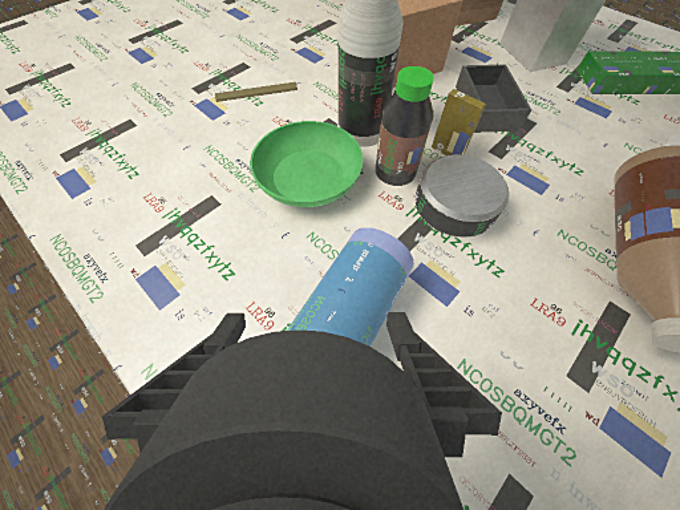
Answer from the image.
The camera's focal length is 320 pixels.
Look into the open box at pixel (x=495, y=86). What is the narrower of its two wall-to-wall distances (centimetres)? 5.1
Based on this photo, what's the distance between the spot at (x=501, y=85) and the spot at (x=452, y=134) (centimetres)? 15.2
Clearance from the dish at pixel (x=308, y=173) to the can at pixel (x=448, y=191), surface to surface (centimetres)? 6.0
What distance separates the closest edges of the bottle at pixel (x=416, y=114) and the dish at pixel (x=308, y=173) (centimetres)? 1.6
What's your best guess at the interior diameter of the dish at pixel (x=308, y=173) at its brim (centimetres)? 11.3
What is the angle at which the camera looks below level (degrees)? 60
